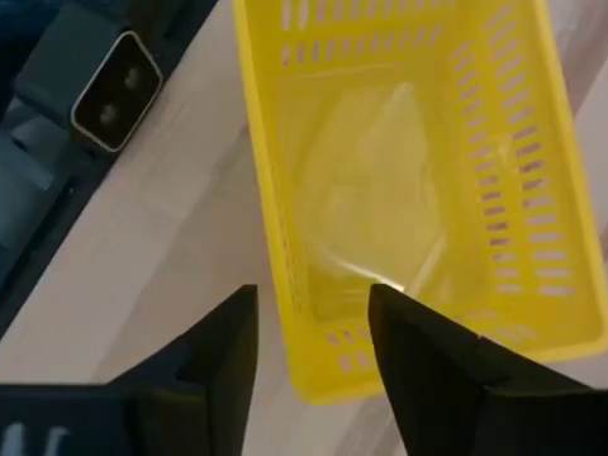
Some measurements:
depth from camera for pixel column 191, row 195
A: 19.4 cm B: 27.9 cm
A
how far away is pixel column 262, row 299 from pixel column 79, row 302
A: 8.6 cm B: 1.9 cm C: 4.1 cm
A
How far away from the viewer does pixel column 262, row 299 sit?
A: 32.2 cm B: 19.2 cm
B
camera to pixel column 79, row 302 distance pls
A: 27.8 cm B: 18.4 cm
B
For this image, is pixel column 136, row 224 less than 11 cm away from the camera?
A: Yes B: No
B
